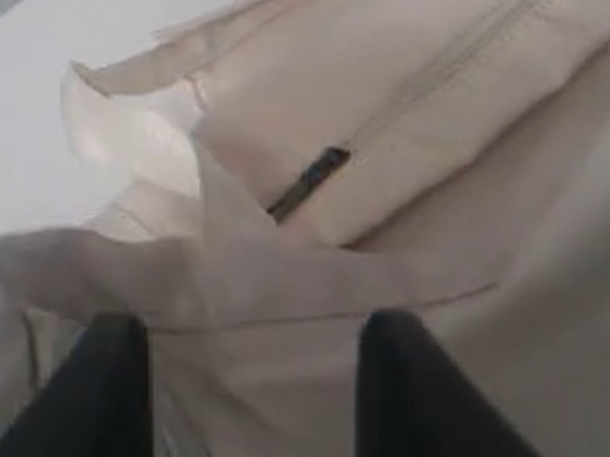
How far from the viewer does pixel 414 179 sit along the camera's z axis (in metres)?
0.429

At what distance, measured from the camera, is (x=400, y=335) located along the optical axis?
0.112 metres

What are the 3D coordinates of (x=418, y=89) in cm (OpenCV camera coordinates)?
(4.5, -5.5, 45.0)

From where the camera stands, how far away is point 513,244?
1.302 feet

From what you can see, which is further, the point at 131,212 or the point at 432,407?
the point at 131,212

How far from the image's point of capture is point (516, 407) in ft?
1.168

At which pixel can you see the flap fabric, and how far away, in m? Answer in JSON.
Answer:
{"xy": [247, 337], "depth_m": 0.347}

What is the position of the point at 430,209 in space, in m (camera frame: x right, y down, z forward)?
(0.046, -0.007, 0.425)

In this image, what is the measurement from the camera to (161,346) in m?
0.324

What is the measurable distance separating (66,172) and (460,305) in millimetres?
216

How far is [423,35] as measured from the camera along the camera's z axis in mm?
463

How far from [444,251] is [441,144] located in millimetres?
47

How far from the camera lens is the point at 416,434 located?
0.093 meters

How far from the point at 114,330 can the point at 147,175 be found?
371 mm

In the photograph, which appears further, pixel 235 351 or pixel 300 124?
pixel 300 124

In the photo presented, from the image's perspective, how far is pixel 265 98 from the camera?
1.534 ft

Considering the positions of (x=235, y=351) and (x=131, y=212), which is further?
(x=131, y=212)

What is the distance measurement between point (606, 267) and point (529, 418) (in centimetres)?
5.4
